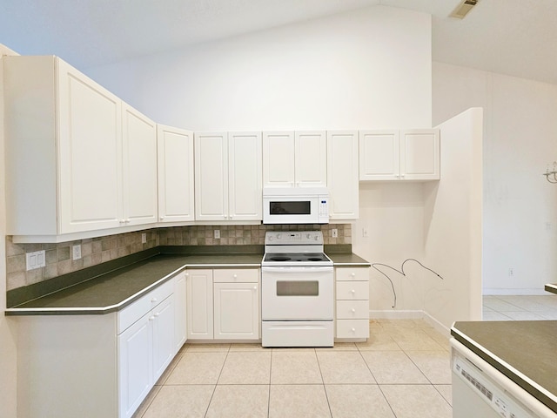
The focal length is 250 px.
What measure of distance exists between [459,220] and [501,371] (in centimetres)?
206

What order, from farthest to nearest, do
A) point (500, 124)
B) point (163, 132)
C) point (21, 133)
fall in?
point (500, 124) → point (163, 132) → point (21, 133)

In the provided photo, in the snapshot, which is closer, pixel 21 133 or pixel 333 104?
pixel 21 133

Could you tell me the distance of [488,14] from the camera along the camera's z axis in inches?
115

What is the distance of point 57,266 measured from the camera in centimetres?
185

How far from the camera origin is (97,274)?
222cm

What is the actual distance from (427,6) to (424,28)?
0.71 ft

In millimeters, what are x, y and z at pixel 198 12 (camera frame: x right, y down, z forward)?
(-837, -2062, 2623)

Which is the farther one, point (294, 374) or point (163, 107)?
point (163, 107)

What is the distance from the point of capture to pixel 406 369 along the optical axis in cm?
228

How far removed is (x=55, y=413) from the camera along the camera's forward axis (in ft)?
4.96

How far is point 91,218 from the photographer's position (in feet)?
5.60

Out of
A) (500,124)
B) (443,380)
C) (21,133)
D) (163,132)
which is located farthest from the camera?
(500,124)

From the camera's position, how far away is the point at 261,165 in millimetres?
2914

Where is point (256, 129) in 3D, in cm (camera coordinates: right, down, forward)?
(-29, -103, 323)

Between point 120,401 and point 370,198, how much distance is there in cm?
309

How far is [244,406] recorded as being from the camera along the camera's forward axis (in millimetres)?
1884

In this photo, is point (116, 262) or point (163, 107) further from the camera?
point (163, 107)

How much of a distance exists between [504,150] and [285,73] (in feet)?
12.4

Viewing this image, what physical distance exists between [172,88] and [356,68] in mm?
2379

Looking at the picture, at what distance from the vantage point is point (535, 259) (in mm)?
4008

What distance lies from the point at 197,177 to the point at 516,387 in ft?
9.50

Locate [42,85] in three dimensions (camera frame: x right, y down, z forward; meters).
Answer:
(-1.40, -0.73, 1.48)
